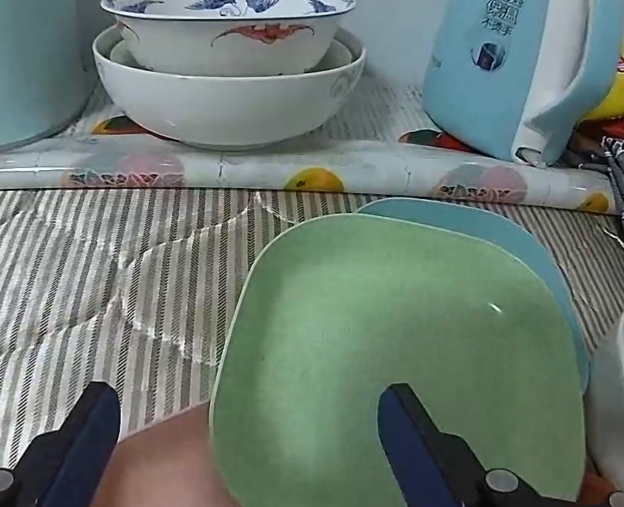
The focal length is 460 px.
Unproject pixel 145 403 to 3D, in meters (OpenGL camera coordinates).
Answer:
(-0.075, -0.069, -0.190)

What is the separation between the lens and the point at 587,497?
0.16 m

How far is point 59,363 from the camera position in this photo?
193mm

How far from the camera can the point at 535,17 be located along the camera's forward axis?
0.910 feet

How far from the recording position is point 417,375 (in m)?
0.19

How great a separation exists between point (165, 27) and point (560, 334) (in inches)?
10.06

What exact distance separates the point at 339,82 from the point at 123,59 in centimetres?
15.1

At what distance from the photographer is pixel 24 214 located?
25.2 centimetres

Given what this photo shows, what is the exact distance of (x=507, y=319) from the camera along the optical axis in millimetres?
193

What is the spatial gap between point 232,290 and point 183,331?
0.04 m

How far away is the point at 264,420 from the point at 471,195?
8.91 inches

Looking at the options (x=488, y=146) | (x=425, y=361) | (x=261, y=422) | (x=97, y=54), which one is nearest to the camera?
(x=261, y=422)

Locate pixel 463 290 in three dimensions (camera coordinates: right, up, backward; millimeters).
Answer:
(70, -16, -201)

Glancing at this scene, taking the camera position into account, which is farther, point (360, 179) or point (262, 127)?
point (360, 179)

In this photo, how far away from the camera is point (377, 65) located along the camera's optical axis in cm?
44.4

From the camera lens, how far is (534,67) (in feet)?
0.97

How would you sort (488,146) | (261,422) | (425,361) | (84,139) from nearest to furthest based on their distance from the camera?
(261,422) → (425,361) → (84,139) → (488,146)

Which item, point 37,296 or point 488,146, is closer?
point 37,296

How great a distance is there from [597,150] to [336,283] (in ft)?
1.10

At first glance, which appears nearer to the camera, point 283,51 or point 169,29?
point 169,29

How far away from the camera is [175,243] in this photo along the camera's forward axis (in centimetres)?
25.5

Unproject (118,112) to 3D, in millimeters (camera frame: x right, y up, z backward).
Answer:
(-155, 118, -337)

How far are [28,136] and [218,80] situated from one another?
0.575 feet
